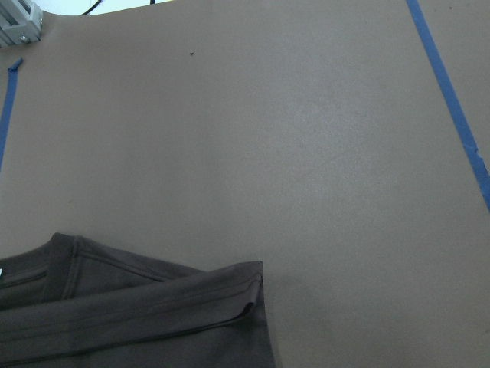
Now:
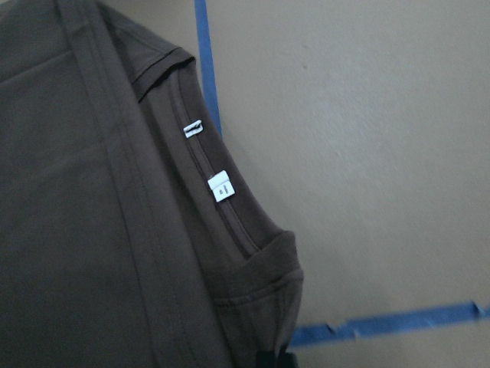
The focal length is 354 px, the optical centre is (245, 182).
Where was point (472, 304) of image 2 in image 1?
out of view
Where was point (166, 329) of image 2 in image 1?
out of view
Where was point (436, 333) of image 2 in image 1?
out of view
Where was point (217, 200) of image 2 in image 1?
out of view
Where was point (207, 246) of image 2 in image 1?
out of view
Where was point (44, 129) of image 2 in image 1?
out of view
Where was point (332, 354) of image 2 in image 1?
out of view
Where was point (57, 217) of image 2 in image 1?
out of view
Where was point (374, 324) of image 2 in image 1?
out of view
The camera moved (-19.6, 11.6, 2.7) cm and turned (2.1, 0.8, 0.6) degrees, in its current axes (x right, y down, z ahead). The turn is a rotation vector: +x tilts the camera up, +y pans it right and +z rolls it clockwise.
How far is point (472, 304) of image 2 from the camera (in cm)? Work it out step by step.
Match in image 1: out of view, so can't triangulate
Depth by eye ≈ 18.8 cm
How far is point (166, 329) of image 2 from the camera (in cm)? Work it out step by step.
Match in image 1: out of view, so can't triangulate
Depth by eye ≈ 18.9 cm
